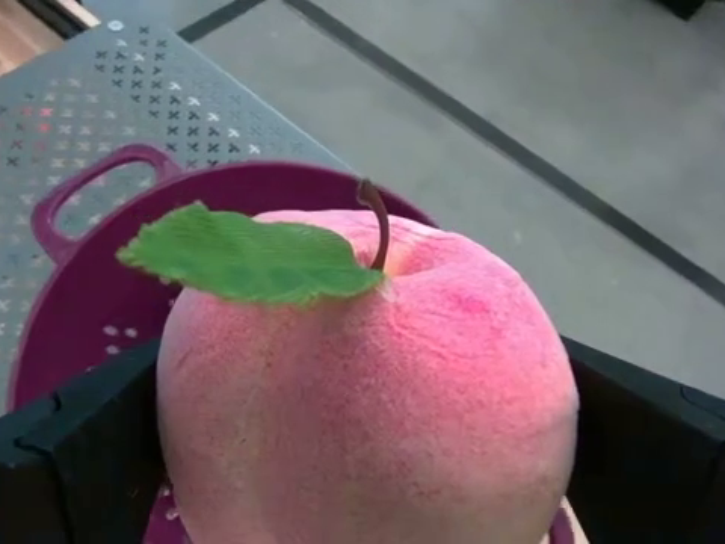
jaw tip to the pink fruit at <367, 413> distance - 0.042 meters.
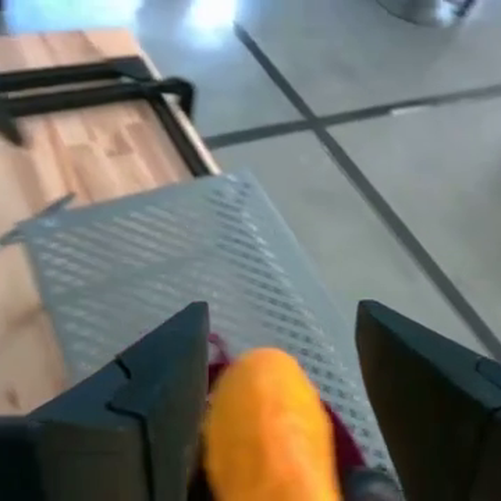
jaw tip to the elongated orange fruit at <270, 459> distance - 0.086 meters.
